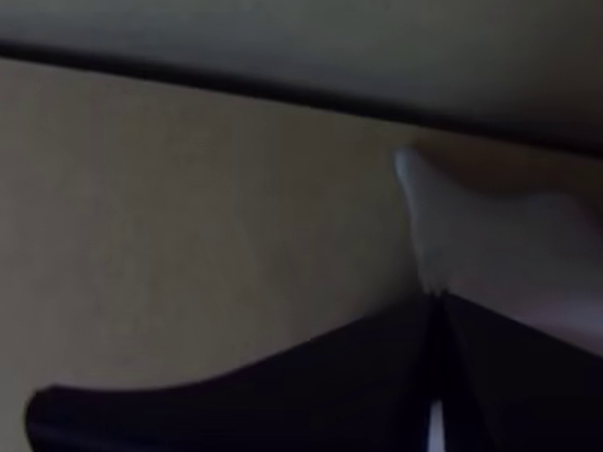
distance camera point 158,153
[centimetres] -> approximately 24.4cm
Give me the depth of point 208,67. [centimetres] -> approximately 27.1cm
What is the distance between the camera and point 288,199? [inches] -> approximately 9.5in
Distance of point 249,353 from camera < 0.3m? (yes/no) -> yes
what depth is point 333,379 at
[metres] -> approximately 0.065m
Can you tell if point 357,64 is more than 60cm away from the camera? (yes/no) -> no
